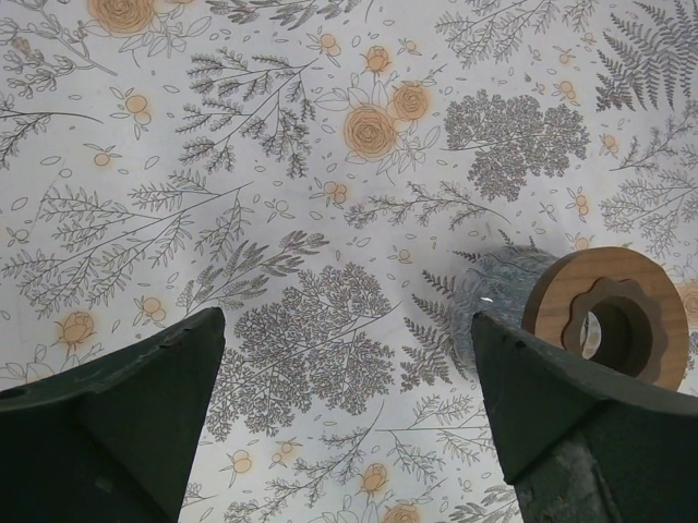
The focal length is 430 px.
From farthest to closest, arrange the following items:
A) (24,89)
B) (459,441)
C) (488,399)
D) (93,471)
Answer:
(459,441), (24,89), (488,399), (93,471)

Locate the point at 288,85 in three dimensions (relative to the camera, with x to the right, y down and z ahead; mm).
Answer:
(-44, -127, 298)

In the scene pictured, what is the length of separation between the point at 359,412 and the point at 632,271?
19.1 centimetres

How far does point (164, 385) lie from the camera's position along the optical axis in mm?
102

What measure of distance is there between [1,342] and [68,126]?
137 mm

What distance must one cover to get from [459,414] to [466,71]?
26.4 centimetres

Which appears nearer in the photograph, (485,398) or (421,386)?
(485,398)

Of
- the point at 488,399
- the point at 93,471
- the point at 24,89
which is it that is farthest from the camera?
the point at 24,89

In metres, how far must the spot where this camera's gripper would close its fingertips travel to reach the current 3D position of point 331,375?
0.16

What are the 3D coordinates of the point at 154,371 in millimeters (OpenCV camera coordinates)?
(-45, 24, 97)

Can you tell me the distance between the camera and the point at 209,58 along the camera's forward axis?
286mm

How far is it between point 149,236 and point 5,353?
107 mm

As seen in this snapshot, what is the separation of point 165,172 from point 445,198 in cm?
19.8

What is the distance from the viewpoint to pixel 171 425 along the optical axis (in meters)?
0.11

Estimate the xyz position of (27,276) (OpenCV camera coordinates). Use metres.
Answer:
(-0.196, 0.007, 0.256)

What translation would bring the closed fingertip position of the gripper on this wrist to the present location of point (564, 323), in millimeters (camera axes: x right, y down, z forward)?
(112, 10, 68)

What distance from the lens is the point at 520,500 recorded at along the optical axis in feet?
0.35

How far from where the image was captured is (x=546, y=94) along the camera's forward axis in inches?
13.68

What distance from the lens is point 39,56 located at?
0.859ft

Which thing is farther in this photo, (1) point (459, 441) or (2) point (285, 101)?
(1) point (459, 441)

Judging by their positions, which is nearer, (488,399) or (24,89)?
(488,399)

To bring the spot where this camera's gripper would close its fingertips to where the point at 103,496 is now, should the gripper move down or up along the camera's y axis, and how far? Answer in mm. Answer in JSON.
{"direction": "down", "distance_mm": 24}

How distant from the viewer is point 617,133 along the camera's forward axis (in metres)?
0.36

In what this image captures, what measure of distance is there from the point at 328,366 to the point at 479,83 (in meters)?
0.25

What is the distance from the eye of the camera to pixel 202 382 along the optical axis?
12.9 cm

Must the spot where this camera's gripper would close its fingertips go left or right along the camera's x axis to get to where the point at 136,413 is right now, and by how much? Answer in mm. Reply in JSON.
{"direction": "left", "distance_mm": 43}

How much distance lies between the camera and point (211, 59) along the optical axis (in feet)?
0.94
